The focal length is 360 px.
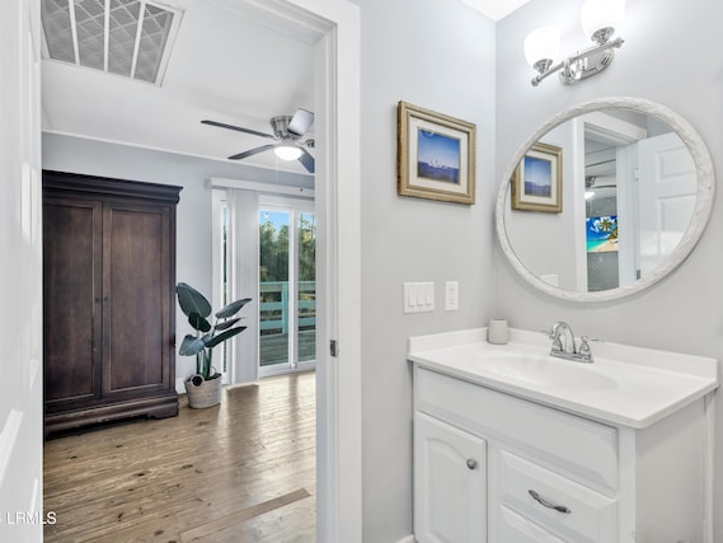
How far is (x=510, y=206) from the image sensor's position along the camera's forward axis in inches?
67.6

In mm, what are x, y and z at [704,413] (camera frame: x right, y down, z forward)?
(1082, 448, 1132)

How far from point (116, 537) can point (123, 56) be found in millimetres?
2513

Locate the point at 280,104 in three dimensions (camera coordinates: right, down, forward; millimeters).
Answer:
(-602, -1237, 2675)

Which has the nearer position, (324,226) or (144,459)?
(324,226)

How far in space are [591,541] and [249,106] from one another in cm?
298

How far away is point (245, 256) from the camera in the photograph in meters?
4.14

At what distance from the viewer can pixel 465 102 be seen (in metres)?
1.68

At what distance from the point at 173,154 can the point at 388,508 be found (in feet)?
12.3

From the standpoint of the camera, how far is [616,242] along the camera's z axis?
138cm

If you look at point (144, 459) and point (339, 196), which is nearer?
point (339, 196)

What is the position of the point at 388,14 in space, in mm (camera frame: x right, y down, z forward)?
(107, -1022, 1433)

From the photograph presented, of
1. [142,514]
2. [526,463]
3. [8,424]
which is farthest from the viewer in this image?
[142,514]

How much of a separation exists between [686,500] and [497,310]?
36.4 inches

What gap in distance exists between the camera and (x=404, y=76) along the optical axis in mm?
1481

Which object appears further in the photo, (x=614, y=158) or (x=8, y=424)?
(x=614, y=158)

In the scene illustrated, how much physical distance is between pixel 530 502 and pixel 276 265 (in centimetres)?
382

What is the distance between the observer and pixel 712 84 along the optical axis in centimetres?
115

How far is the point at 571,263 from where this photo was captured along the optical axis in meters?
1.52

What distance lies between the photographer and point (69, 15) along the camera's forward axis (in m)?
1.71

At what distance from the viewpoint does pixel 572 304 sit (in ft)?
4.98

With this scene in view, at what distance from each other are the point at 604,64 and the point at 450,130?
0.61 meters

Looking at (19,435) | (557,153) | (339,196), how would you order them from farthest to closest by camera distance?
(557,153) > (339,196) > (19,435)
